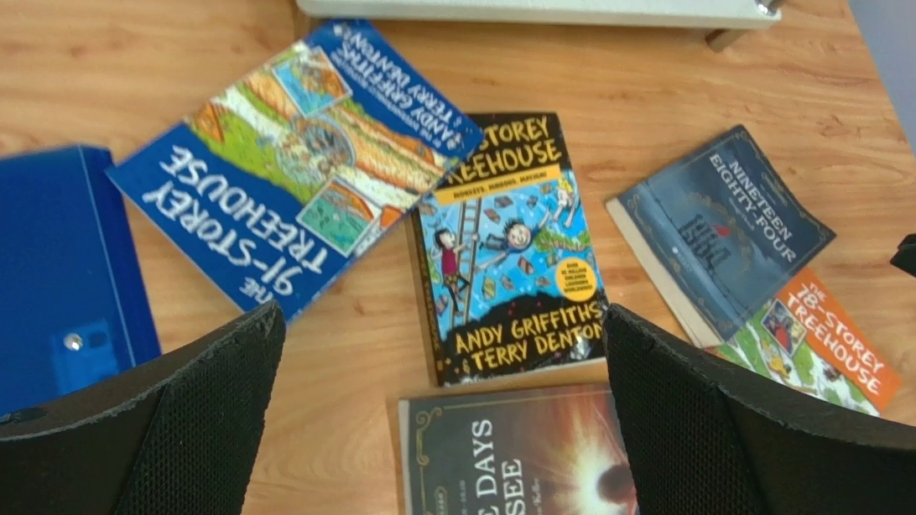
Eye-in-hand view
From the camera's view, to sweep the dark blue-grey book at <722, 233> away from the gripper, do you sweep to the left?
No.
If the two objects were slid sideways until they lined up along the camera's line of sight, which would block the other from view, the blue cartoon book at <274, 183> or the dark blue-grey book at <722, 233>?
The blue cartoon book.
With the photo rotated by one half turn, is the blue cartoon book at <274, 183> to the left or right of the dark blue-grey book at <722, 233>?
Right.
If a depth image from this camera shows near things brighter, would the blue cartoon book at <274, 183> appear brighter than the dark blue-grey book at <722, 233>?
Yes.
